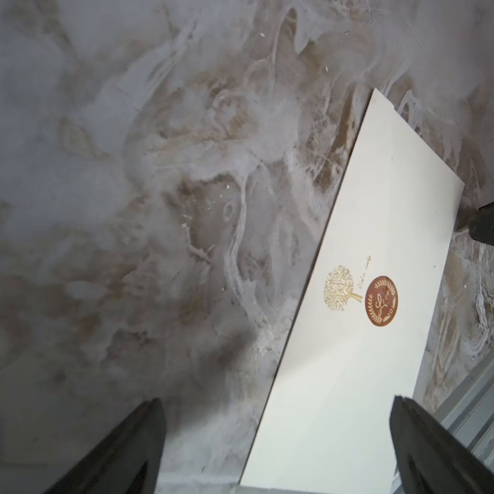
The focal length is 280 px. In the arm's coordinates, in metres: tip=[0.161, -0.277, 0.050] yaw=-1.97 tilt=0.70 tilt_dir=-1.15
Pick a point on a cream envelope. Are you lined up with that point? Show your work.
Cream envelope: pixel (353, 355)
Going straight down, the gripper lands at: (234, 373)
Error right in the image ≈ 0.074 m
Error up in the image ≈ -0.003 m
Image right, in the arm's axes = (cos(yaw), sin(yaw)) = (cos(-1.97), sin(-1.97)) = (-0.389, -0.921)
Image up, in the arm's axes = (-sin(yaw), cos(yaw)) = (0.921, -0.389)
Move = error right × image right + error up × image up = 0.074 × (-0.389, -0.921) + (-0.003) × (0.921, -0.389) = (-0.032, -0.067) m
Goal = tip + move = (0.161, -0.277) + (-0.032, -0.067) = (0.129, -0.344) m
Length of the move = √((-0.032)² + (-0.067)²) = 0.074 m
Lined up (within 0.02 m)? 0.074 ≥ 0.02, so no
